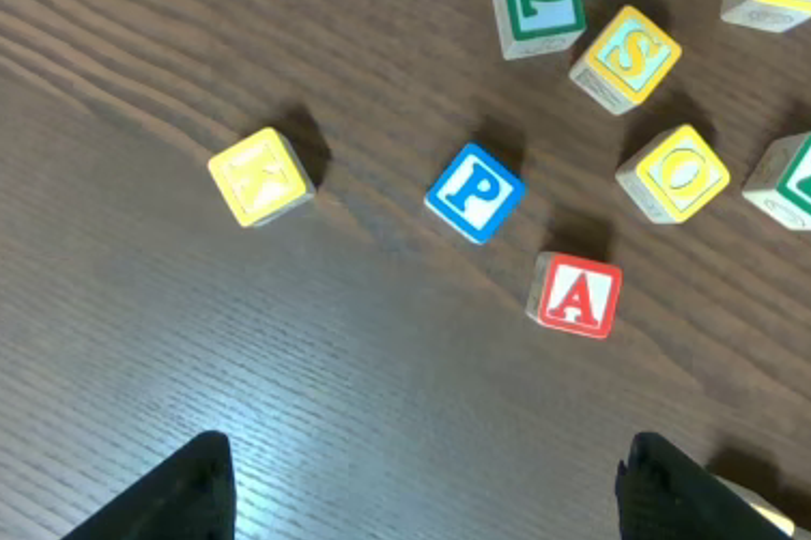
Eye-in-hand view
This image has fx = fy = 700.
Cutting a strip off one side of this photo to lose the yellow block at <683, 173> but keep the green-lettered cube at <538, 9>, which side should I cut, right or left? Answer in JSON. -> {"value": "right"}
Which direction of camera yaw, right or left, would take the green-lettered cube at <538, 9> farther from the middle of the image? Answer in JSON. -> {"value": "left"}
